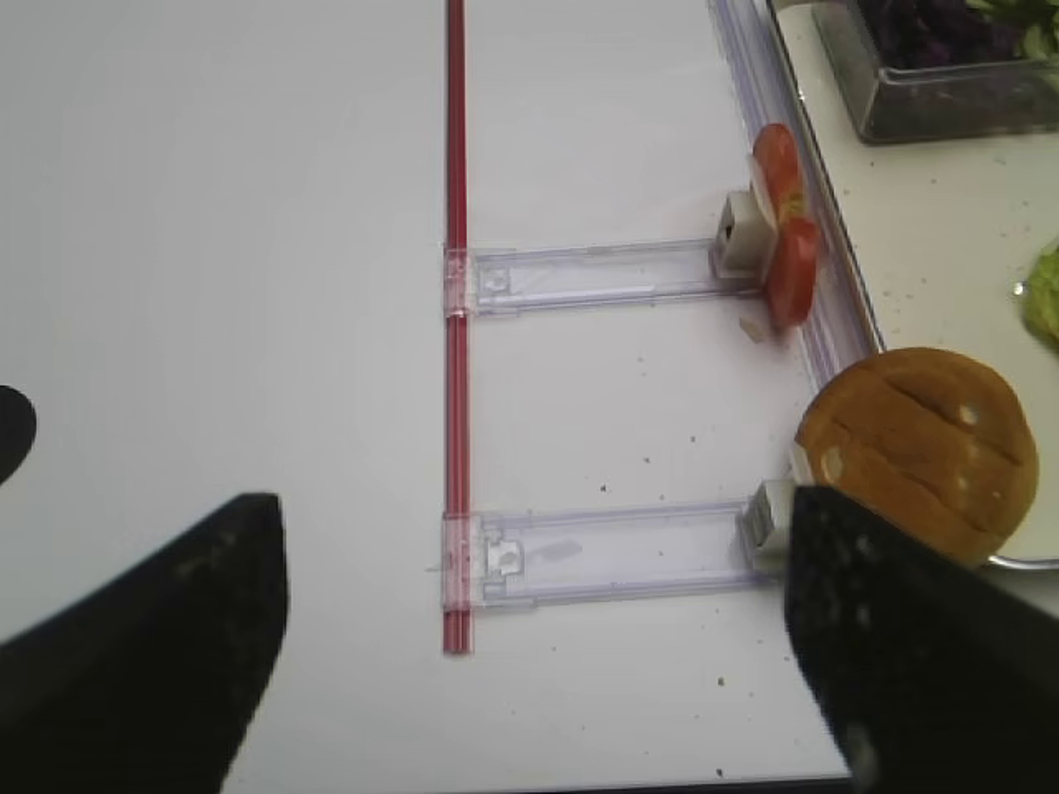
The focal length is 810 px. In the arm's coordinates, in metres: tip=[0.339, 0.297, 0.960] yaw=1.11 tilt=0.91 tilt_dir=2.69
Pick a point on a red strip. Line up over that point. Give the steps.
Red strip: pixel (457, 420)
Going straight down, the gripper lands at: (539, 722)
Gap right in the image ≈ -0.035 m
Gap up in the image ≈ 0.124 m
Image right, in the arm's axes = (cos(yaw), sin(yaw)) = (cos(1.11), sin(1.11)) = (0.445, 0.896)
Image up, in the arm's axes = (-sin(yaw), cos(yaw)) = (-0.896, 0.445)
Move = gap right × image right + gap up × image up = -0.035 × (0.445, 0.896) + 0.124 × (-0.896, 0.445) = (-0.127, 0.024) m
Goal = tip + move = (0.339, 0.297) + (-0.127, 0.024) = (0.212, 0.321) m
Length of the move = √((-0.127)² + 0.024²) = 0.129 m
Already lined up (within 0.02 m)? 0.129 ≥ 0.02, so no
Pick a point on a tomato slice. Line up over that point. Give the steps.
Tomato slice: pixel (791, 273)
Going straight down, the gripper lands at: (539, 722)
Gap right in the image ≈ 0.106 m
Gap up in the image ≈ 0.163 m
Image right, in the arm's axes = (cos(yaw), sin(yaw)) = (cos(1.11), sin(1.11)) = (0.445, 0.896)
Image up, in the arm's axes = (-sin(yaw), cos(yaw)) = (-0.896, 0.445)
Move = gap right × image right + gap up × image up = 0.106 × (0.445, 0.896) + 0.163 × (-0.896, 0.445) = (-0.099, 0.168) m
Goal = tip + move = (0.339, 0.297) + (-0.099, 0.168) = (0.240, 0.465) m
Length of the move = √((-0.099)² + 0.168²) = 0.195 m
Already lined up (within 0.02 m)? 0.195 ≥ 0.02, so no
